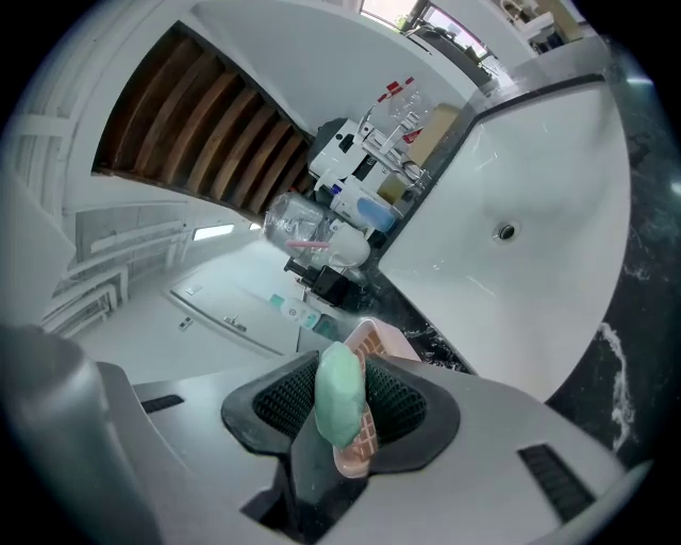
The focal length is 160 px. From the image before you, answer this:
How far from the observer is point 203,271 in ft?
6.548

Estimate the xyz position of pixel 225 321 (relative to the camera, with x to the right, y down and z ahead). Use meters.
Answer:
(-1.467, 0.613, 1.718)

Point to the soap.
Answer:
(341, 393)

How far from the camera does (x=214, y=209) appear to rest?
211.2 centimetres

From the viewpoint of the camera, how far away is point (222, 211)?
2.389 meters

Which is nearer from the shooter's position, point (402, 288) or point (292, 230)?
point (402, 288)

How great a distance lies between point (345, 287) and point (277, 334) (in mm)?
2184

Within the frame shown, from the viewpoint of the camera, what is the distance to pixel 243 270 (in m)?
2.628

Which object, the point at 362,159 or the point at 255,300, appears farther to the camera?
the point at 255,300

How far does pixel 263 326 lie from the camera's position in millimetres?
2084

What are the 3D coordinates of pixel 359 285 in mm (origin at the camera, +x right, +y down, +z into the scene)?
(32, 24, 305)

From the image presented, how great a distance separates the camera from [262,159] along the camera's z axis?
1.466 metres

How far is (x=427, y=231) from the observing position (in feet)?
0.739

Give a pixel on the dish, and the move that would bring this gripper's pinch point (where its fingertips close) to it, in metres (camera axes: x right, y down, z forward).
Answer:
(375,344), offset (0.039, 0.016, 0.040)

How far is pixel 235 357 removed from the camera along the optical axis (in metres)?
1.489

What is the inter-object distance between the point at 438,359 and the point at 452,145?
0.409 m

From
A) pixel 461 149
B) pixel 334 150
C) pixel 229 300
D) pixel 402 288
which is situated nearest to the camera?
pixel 402 288

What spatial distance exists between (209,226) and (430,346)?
312.6 cm

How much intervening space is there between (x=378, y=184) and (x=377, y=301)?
1117 millimetres
